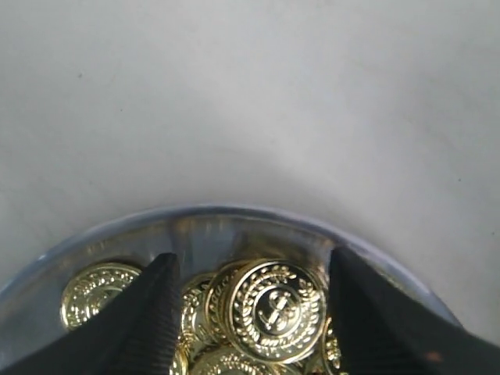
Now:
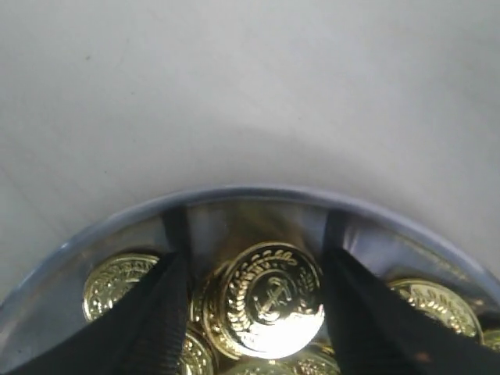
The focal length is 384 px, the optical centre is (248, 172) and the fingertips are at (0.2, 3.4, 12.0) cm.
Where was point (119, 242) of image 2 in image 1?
[101, 250]
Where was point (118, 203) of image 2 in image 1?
[102, 214]
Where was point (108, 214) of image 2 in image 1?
[92, 224]
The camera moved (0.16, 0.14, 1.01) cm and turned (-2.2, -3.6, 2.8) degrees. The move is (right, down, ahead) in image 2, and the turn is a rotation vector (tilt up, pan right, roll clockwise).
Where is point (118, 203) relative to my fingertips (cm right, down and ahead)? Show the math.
Match in image 1: (102, 214)
Lens distortion: small
With the camera's turn undone = (102, 214) rotated by (2.2, 3.6, -2.8) degrees = (131, 205)
Shift in x = 131 - 118 = 13 px
Pixels from centre = 131 - 248 = -117 px
Depth = (focal length × move right - pixels from centre × move ahead) / shift = (384 × 0.16 - (-117) × 1.01) / 13 = (61.44 - (-118.17)) / 13 = 179.61 / 13 = 13.8 cm
Right of the camera = (x - centre x) × depth / focal length = (118 - 248) × 13.8 / 384 = -4.7 cm
Down from the camera = (y - centre y) × depth / focal length = (203 - 172) × 13.8 / 384 = 1.1 cm
Offset = (right, down, depth) - fingertips = (-4.7, 1.1, 13.8) - (0.2, 3.4, 12.0) = (-4.9, -2.3, 1.8) cm
Between the fingers? no
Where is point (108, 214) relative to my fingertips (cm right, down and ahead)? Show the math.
Match in image 1: (92, 224)
Lens distortion: small, but there's too little parallax to triangulate reliably
Estimated depth ≈ 12.9 cm
Right of the camera = (x - centre x) × depth / focal length = (108 - 248) × 12.9 / 384 = -4.7 cm
Down from the camera = (y - centre y) × depth / focal length = (214 - 172) × 12.9 / 384 = 1.4 cm
Offset = (right, down, depth) - fingertips = (-4.7, 1.4, 12.9) - (0.2, 3.4, 12.0) = (-4.9, -2.0, 0.9) cm
Between the fingers? no
